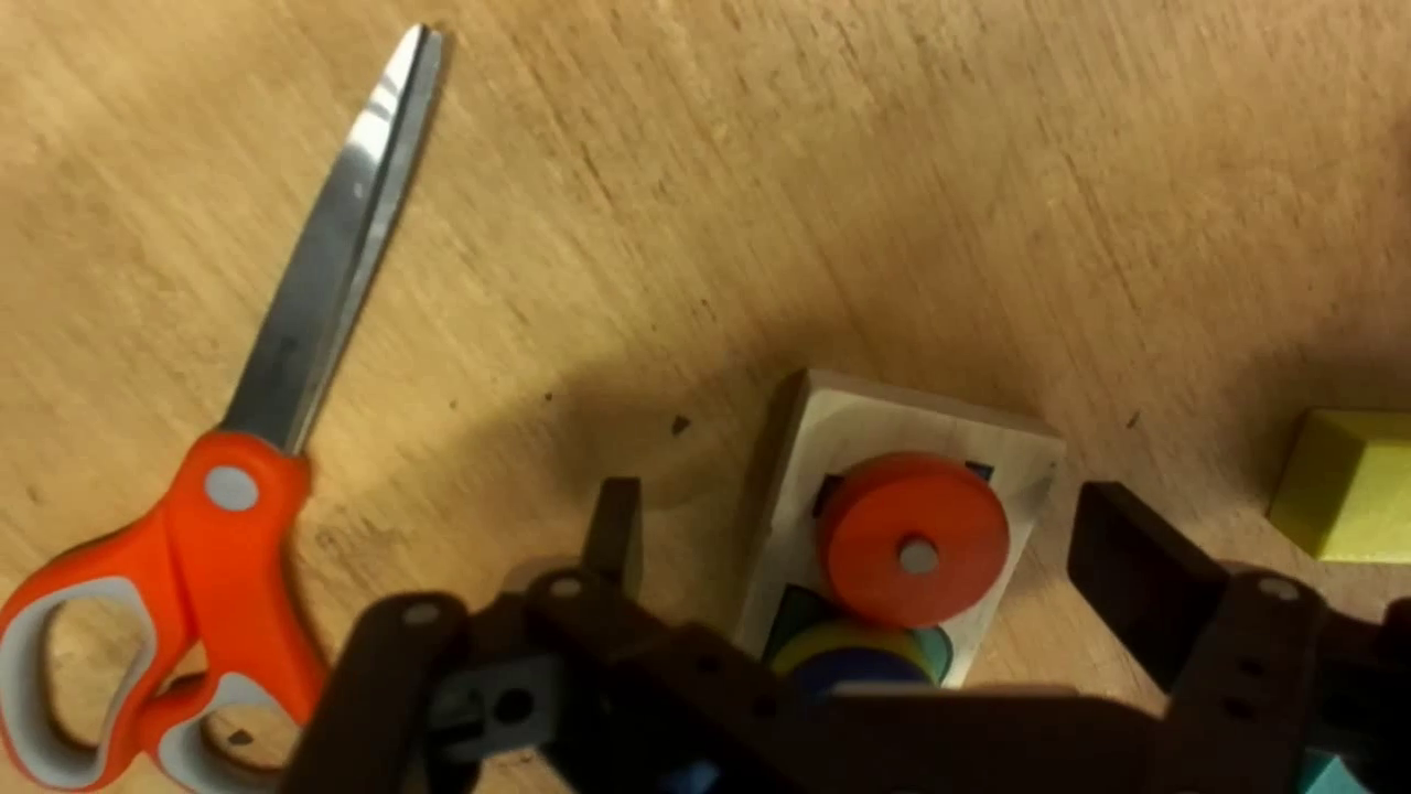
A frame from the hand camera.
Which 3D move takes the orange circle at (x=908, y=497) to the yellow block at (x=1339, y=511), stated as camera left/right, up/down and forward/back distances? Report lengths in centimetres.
Right by 8.7 cm / down by 0.3 cm / forward by 0.7 cm.

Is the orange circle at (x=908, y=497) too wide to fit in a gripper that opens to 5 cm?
No.

